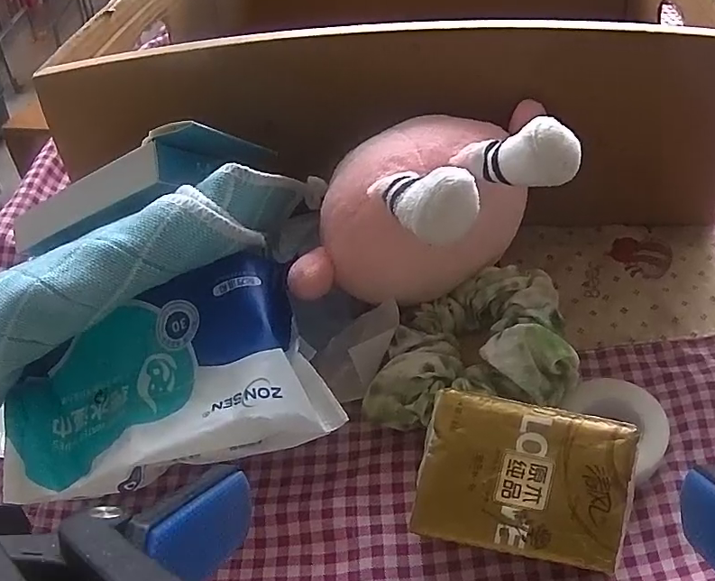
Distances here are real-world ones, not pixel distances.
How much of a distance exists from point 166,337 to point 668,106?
245mm

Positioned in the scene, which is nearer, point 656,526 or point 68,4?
point 656,526

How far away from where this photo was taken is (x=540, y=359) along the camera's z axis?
0.787 ft

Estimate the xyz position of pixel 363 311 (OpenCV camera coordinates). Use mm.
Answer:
(3, 9, 287)

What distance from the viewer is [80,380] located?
10.37 inches

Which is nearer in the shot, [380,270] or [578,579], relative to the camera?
[578,579]

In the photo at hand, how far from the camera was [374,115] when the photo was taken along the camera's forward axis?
0.312 metres

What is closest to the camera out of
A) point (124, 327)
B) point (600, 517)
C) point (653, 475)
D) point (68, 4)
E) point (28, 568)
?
point (28, 568)

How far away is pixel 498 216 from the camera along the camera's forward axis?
0.261 meters

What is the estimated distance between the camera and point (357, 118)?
0.315 m

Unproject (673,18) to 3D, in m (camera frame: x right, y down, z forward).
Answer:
(0.215, -0.195, 0.409)

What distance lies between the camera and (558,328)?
25.7 centimetres

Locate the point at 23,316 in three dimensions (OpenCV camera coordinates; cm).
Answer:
(-13.1, 0.9, 24.1)

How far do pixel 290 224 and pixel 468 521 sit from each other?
0.144 m

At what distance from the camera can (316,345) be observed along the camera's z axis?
27.8 centimetres

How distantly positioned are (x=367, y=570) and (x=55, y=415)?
5.59 inches

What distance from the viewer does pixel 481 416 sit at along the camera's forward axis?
0.220 meters

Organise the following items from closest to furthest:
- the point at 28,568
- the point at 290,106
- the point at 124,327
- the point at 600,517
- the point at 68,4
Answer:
the point at 28,568 → the point at 600,517 → the point at 124,327 → the point at 290,106 → the point at 68,4

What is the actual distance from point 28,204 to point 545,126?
1.108 feet

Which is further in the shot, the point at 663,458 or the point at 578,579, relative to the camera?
the point at 663,458

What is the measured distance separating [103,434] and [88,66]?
18.1cm

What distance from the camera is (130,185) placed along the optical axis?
28.0 centimetres

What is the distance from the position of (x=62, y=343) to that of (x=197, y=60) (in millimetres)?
141
